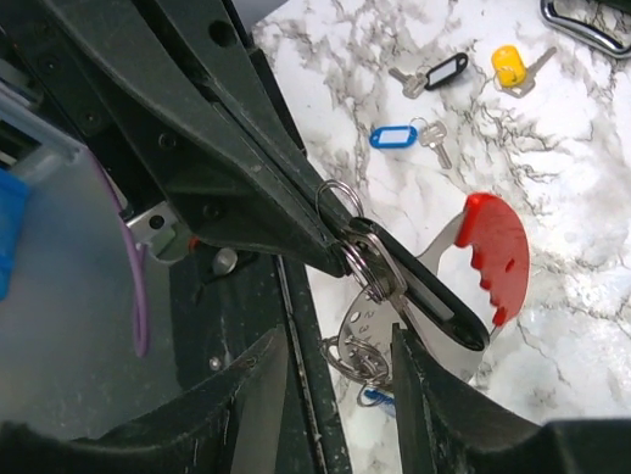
- Euclidean distance, fingertips → the yellow-tagged key located at (508, 65), in centimeters? Tell me briefly.
- 34.9 centimeters.
- How far is the fingertip position from the blue-tagged key located at (386, 138), in centimeters? Tell me briefly.
- Looks like 32.5 centimeters.
